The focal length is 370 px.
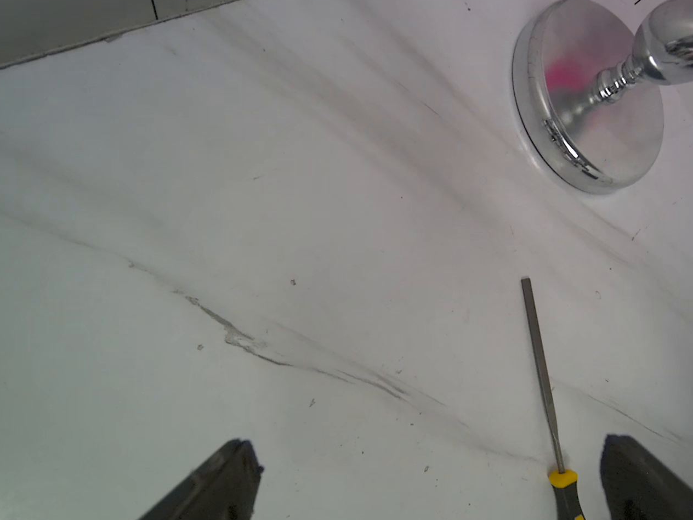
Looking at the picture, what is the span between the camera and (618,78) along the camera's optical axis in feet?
0.754

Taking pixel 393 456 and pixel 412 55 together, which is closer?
pixel 393 456

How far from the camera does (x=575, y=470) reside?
0.231 meters

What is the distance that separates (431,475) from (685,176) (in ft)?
1.179

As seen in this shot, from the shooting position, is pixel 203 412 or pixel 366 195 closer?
pixel 203 412

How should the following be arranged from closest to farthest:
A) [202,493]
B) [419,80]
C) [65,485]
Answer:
[202,493], [65,485], [419,80]

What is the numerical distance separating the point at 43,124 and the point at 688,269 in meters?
0.460

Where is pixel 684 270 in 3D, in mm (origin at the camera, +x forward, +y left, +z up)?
(291, -312, -10)

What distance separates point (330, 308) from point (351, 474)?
0.078 metres

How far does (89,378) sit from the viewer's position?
0.564ft

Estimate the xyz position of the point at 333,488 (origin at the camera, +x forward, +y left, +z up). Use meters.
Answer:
(0.190, 0.004, -0.105)

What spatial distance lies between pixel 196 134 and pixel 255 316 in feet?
0.288

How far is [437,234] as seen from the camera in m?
0.223

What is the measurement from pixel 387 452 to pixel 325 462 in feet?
0.109

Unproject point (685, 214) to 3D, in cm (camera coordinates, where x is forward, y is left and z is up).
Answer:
(30.1, -32.6, 4.1)

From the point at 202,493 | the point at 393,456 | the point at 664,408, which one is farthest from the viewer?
the point at 664,408

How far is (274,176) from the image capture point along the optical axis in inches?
7.89

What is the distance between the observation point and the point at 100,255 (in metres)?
0.178

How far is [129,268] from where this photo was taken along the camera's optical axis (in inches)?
7.07

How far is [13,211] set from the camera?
172mm

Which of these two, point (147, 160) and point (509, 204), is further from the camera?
point (509, 204)

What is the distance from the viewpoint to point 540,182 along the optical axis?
0.252 meters

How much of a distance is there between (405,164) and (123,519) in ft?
0.663
